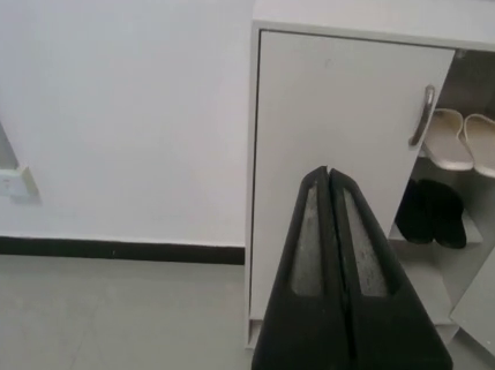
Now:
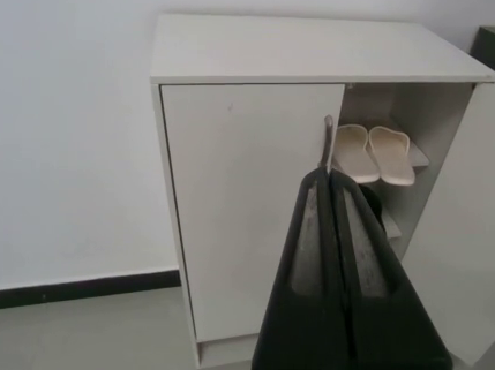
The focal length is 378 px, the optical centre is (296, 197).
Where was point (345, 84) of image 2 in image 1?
[455, 51]
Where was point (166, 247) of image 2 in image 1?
[237, 222]
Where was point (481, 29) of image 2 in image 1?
out of view
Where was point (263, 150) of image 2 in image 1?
[354, 116]
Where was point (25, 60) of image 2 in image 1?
[131, 16]
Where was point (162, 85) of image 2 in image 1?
[262, 31]
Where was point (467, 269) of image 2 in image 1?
out of view
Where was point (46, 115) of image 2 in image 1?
[141, 73]
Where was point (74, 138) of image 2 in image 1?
[163, 98]
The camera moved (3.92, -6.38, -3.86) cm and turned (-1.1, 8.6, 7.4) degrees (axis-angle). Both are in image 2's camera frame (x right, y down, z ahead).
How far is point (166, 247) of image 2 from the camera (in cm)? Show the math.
In image 1: (237, 222)
Lens distortion: small
Without the rotation = (237, 222) rotated by (1.1, -8.6, -7.4) degrees = (181, 227)
Parallax in y = 227 - 247 = -20 px
Pixels from centre = 227 - 197 = 30 px
Depth = (focal length * move down - pixels from centre * move ahead) / parallax = (378 * (-6.38) - 30 * (-3.86)) / (-20) = (-2411.64 - (-115.8)) / (-20) = -2295.84 / (-20) = 114.8 cm
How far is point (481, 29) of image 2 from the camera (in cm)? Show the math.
In image 1: out of view, so can't triangulate
Estimated depth: about 92.0 cm
